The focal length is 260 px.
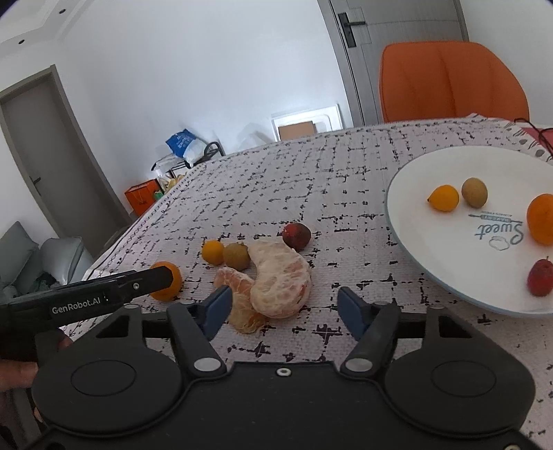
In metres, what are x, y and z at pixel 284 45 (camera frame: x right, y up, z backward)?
(0.003, 1.150, -1.327)

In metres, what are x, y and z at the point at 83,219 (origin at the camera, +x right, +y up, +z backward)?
(-2.001, 0.091, -2.001)

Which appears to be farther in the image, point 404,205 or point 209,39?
point 209,39

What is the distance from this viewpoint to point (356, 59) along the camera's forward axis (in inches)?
50.22

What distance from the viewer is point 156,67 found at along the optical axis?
5.060 ft

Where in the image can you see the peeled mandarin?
(238, 290)

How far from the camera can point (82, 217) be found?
6.527 feet

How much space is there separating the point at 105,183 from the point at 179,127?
114.3cm

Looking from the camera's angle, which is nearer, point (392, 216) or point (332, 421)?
point (332, 421)

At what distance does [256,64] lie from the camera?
4.745 feet

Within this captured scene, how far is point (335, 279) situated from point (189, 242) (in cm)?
18.7

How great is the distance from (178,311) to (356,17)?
1.690 metres

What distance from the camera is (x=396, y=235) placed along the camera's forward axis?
0.155 m

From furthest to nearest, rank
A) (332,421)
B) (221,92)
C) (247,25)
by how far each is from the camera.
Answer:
(221,92)
(247,25)
(332,421)

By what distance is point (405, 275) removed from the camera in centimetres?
17.2

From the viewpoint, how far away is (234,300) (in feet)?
0.609

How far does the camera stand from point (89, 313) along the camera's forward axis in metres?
0.123

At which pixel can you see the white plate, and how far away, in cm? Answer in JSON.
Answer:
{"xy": [431, 166], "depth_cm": 21.7}

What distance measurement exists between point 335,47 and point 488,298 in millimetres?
1627
